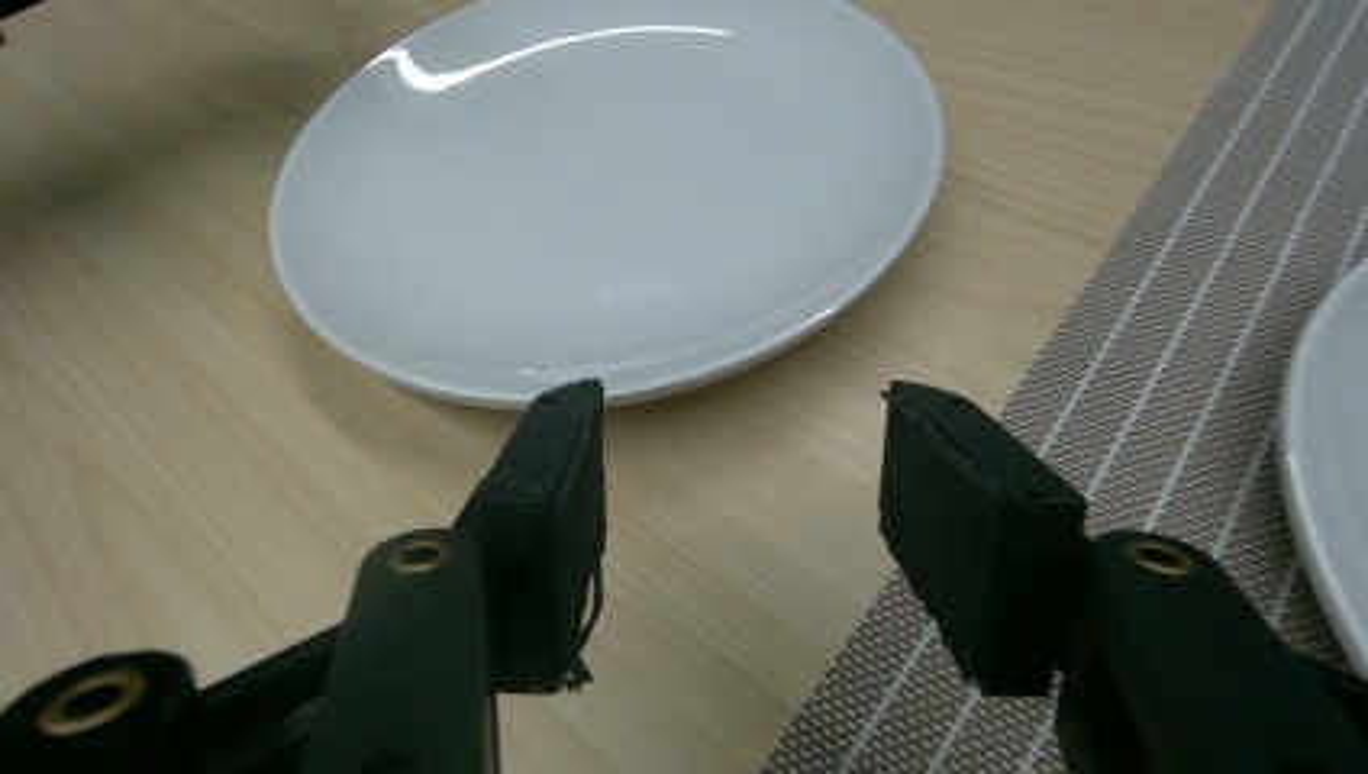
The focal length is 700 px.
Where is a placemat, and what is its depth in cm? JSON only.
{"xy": [1143, 407], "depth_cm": 17.0}
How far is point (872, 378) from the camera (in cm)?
18.3
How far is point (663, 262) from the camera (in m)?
0.211
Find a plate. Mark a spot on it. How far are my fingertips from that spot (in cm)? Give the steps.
Where the fingertips would meet: pixel (738, 427), depth: about 11.2 cm
Plate: pixel (604, 185), depth: about 23.4 cm
Ahead = object depth - fingertip depth = 23.4 - 11.2 = 12.2 cm
Right of the fingertips: about -3.5 cm
Down from the fingertips: about -7.3 cm
Straight-line distance = sqrt(ahead^2 + right^2 + down^2) = sqrt(12.2^2 + (-3.5)^2 + (-7.3)^2) = 14.6 cm
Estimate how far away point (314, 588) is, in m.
0.166
